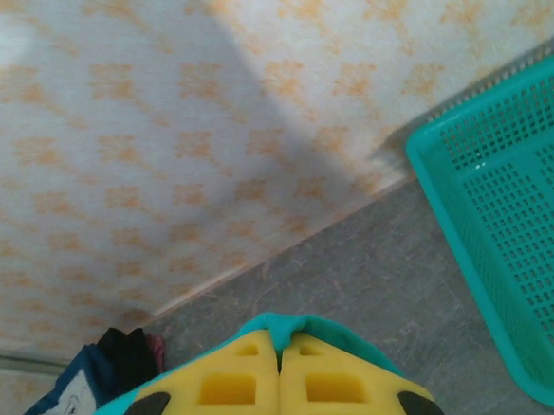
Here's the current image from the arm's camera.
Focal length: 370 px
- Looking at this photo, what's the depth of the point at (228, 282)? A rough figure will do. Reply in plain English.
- Estimated at 739 millimeters.
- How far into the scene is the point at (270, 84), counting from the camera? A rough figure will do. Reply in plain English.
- I'd say 443 millimeters.
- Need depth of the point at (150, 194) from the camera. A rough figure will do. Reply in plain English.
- I'd estimate 544 millimeters.
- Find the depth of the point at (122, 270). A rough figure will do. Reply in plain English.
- Its depth is about 675 millimeters.
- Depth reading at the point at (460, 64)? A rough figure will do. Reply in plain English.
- Estimated at 467 millimeters.
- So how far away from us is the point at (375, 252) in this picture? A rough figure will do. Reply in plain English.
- The camera is 584 millimeters from the point at (375, 252).
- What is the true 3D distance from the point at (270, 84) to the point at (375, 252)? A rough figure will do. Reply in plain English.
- That's roughly 306 millimeters.
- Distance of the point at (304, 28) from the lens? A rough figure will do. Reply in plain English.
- Maybe 398 millimeters.
